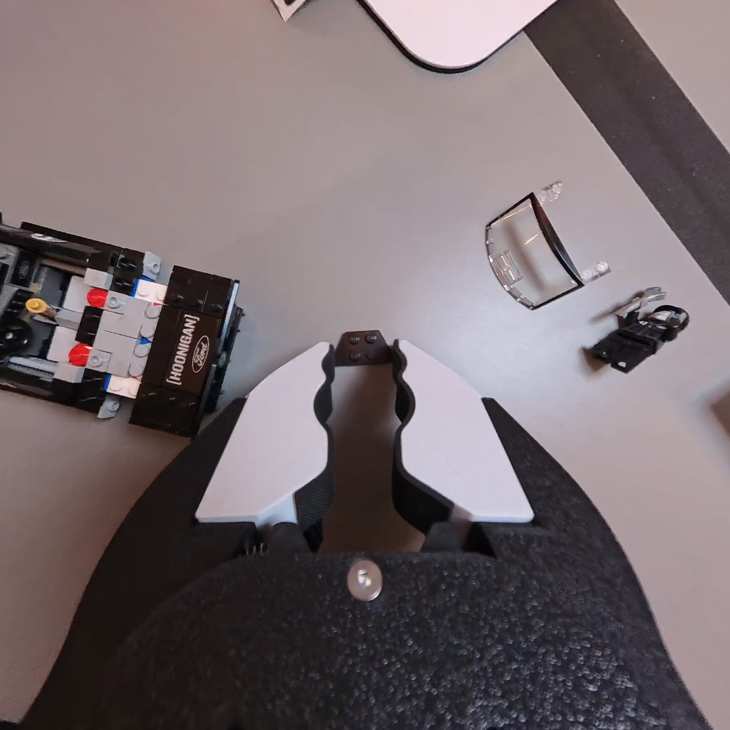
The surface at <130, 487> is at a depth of 14.4 centimeters.
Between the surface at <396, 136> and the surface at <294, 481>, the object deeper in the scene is the surface at <396, 136>.
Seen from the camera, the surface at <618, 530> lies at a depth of 14.6 centimeters.
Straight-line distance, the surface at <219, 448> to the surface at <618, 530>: 18.1 centimeters.
